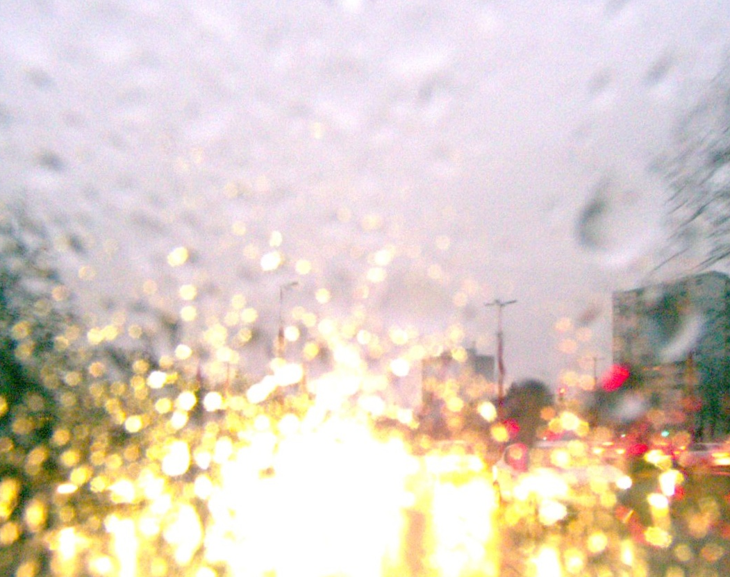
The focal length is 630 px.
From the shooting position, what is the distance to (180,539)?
10864 millimetres

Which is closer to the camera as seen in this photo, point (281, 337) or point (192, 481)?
point (192, 481)

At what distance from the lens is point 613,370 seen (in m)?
59.7

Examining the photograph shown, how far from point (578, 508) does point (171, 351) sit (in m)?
69.1

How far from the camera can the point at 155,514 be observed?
50.1 feet

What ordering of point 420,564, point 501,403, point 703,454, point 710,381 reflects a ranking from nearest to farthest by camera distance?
1. point 420,564
2. point 703,454
3. point 501,403
4. point 710,381

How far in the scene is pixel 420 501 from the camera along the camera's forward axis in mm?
16817

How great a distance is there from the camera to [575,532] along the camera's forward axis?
11.3 m

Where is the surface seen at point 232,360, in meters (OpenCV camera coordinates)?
(-13.45, 7.23, 63.30)

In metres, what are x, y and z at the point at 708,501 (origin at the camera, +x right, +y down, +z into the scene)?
(8.26, 5.09, 14.70)

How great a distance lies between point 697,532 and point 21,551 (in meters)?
11.5

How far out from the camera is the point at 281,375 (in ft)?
141

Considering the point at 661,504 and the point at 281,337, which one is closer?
the point at 661,504

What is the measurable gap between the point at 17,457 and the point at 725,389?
55.2m

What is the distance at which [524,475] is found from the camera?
40.3 feet

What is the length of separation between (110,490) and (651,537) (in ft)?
40.9

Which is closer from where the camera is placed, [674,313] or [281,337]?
[674,313]

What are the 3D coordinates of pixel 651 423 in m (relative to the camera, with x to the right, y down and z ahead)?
(26.20, 12.38, 57.61)

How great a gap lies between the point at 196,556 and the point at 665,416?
2244 inches

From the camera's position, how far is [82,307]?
30733mm

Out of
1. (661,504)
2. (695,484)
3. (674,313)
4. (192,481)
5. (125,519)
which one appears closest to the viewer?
(661,504)

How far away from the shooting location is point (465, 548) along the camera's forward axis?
30.2 ft

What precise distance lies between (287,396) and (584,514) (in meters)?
32.9
